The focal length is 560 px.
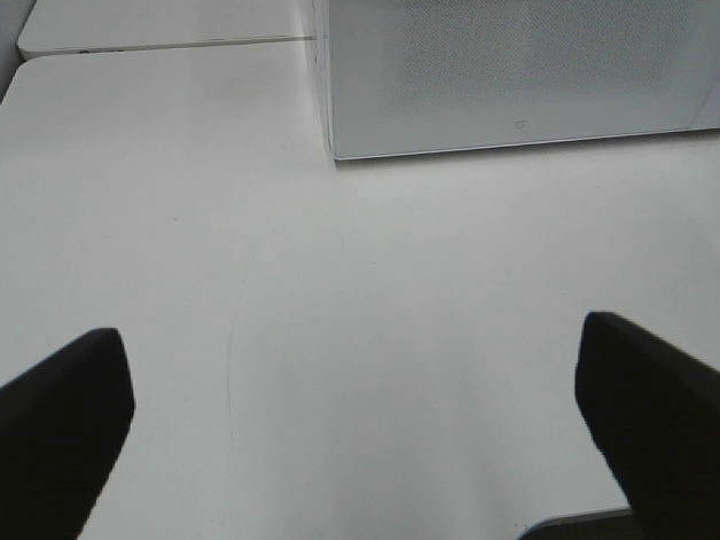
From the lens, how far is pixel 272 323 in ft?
1.416

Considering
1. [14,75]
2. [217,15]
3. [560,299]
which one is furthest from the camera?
[217,15]

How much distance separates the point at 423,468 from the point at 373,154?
11.31 inches

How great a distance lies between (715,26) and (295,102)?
15.50 inches

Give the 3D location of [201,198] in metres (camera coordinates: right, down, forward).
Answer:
(-0.145, -0.065, 0.515)

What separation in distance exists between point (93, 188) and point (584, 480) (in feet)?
1.533

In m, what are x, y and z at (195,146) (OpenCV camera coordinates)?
(-0.165, -0.124, 0.562)

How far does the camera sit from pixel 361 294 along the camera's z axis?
0.449m

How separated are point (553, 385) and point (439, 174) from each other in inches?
8.85

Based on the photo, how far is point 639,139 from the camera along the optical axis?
56.4 cm

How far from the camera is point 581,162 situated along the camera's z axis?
54.4 cm

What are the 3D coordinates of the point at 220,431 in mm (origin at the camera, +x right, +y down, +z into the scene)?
(-92, 107, 380)

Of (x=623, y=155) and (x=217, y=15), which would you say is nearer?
(x=623, y=155)

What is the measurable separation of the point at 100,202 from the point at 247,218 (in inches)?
5.38

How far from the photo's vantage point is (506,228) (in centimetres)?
49.1

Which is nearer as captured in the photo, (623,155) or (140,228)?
(140,228)

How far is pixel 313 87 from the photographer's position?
623mm

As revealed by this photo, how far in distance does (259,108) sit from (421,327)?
0.316m

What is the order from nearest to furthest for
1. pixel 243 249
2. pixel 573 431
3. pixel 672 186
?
pixel 573 431, pixel 243 249, pixel 672 186

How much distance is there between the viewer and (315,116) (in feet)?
1.942

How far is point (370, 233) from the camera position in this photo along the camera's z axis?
0.489 m

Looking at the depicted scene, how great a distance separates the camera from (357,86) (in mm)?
466

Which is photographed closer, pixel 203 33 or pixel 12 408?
pixel 12 408
